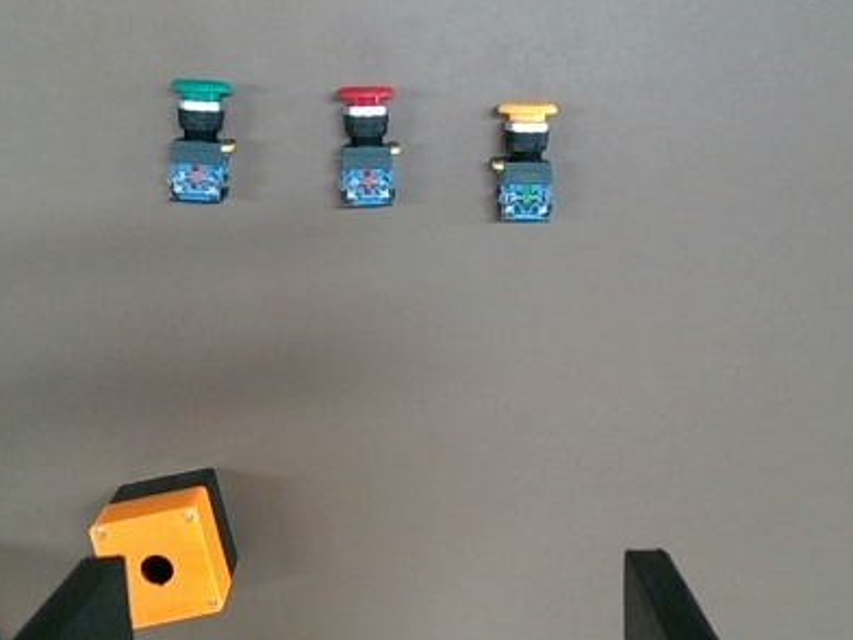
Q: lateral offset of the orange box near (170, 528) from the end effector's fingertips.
0.16 m left

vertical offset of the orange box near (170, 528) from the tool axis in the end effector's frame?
0.16 m down

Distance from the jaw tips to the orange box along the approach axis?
0.37 m

